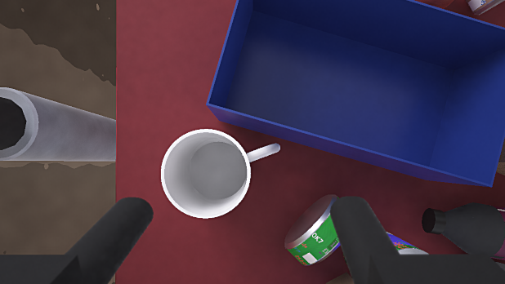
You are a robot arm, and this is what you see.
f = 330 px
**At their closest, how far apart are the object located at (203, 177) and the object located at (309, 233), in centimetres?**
7.4

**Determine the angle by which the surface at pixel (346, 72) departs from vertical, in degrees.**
90

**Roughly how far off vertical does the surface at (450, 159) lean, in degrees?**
0

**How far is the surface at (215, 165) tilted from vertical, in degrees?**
90

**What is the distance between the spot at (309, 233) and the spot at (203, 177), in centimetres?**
15.6

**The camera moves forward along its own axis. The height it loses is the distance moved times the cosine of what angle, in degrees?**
3

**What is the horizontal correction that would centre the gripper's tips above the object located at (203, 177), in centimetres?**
4.2

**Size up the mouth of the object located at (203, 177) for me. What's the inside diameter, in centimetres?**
7.9

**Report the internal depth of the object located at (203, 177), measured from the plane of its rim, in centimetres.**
10.8

